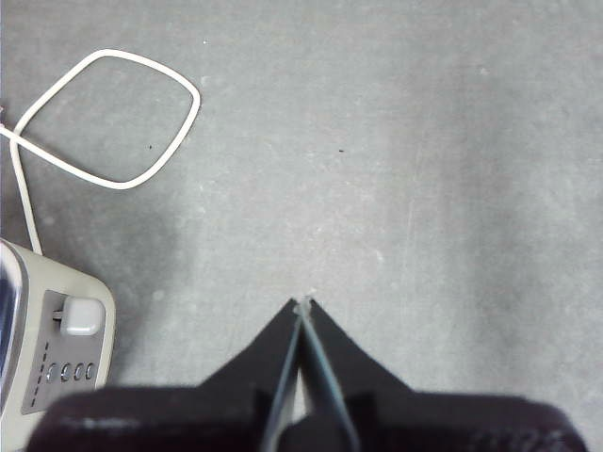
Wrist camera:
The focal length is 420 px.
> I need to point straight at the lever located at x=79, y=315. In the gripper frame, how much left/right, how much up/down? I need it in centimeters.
Move 17 cm left and 10 cm down.
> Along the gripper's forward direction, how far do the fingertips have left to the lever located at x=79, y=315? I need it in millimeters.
It's 150 mm.
